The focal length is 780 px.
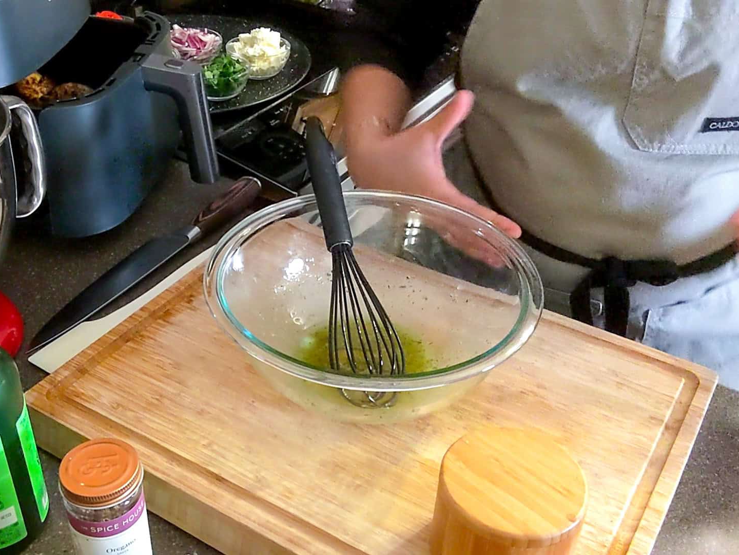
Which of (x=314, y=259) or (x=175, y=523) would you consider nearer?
(x=175, y=523)

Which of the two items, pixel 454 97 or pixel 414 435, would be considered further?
pixel 454 97

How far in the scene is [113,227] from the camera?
2.24 feet

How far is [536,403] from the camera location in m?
0.55

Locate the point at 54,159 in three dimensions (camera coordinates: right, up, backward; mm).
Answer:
(-241, 90, -597)

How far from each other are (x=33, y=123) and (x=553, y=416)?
41 cm

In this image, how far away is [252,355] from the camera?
0.47 meters

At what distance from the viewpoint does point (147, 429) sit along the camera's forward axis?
504 mm

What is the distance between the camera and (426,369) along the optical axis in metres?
0.56

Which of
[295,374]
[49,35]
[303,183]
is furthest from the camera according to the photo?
[303,183]

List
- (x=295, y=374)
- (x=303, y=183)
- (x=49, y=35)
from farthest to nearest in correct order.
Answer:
(x=303, y=183) > (x=49, y=35) > (x=295, y=374)

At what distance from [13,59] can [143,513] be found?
0.33m

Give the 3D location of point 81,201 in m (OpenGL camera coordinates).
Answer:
(-0.23, 0.06, -0.63)

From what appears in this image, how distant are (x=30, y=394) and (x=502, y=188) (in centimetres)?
45

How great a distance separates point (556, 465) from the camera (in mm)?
424

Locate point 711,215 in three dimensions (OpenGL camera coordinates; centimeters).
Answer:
(30, 5, -68)

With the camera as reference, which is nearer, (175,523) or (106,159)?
(175,523)

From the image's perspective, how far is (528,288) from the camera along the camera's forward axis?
0.55 metres

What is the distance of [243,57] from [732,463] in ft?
2.35

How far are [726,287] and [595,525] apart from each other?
36cm

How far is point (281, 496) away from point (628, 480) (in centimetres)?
22

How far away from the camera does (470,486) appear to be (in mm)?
406

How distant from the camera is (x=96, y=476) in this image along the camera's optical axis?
0.38m
